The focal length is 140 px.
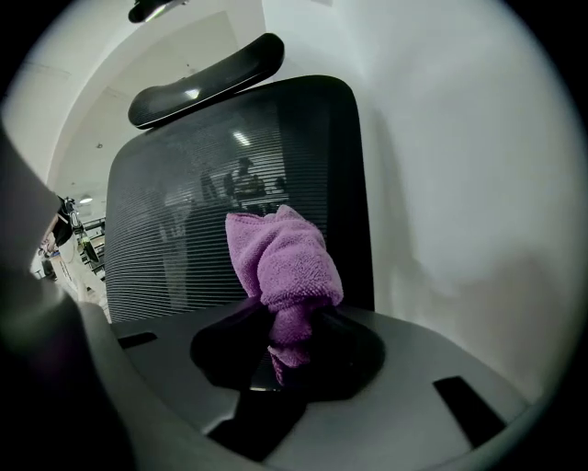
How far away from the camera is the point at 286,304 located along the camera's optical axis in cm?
7.8

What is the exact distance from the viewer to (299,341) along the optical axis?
7.4 centimetres

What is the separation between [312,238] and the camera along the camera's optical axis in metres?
0.096

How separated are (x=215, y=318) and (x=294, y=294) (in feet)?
0.145

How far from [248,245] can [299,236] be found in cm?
4.2

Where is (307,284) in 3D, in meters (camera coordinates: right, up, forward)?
(0.008, -0.031, 0.078)

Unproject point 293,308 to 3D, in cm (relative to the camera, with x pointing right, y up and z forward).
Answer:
(0.0, -4.6, 7.7)

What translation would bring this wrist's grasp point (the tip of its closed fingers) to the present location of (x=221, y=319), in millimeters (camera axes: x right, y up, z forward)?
(-24, 14, -56)

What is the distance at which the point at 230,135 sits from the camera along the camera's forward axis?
0.609 feet

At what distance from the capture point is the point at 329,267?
85 millimetres

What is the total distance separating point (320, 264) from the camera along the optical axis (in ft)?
0.274

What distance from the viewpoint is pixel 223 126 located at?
0.613ft

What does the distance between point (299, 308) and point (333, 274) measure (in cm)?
3.0

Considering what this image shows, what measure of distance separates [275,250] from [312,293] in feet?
0.128

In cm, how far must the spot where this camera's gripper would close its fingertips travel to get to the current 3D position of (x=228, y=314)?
5.6

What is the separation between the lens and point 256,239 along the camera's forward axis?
0.105 meters

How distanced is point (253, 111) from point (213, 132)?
0.249ft

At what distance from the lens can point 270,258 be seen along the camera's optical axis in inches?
3.73

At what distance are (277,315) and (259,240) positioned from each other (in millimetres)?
54

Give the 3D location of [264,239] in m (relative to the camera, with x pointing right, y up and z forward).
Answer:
(-0.022, -0.006, 0.103)
